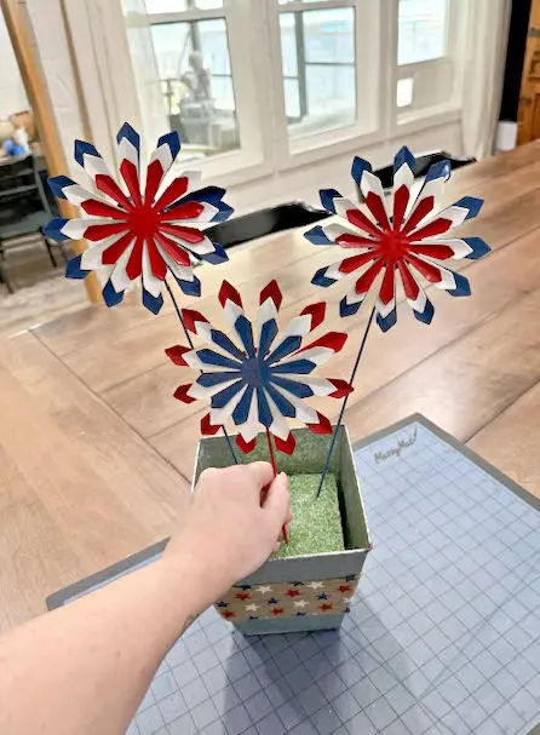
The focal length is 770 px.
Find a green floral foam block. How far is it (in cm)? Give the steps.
Position in the image: (314, 517)
Edge pixels: (310, 553), (317, 474)
Size in the image = sqrt((317 - 310)^2 + (553 - 474)^2) = 79 px
Real size: about 6.6 cm
Depth = focal length * real size / size in the image = 770 * 6.6 / 79 = 64.3 cm
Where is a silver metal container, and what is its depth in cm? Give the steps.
Position in the image: (299, 574)
Edge pixels: (294, 630), (306, 429)
Size in the image = sqrt((306 - 294)^2 + (630 - 429)^2) = 201 px
Real size: about 15.8 cm
Depth = focal length * real size / size in the image = 770 * 15.8 / 201 = 60.5 cm
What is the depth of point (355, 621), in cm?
65.7
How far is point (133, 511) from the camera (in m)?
0.783
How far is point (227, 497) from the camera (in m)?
0.552
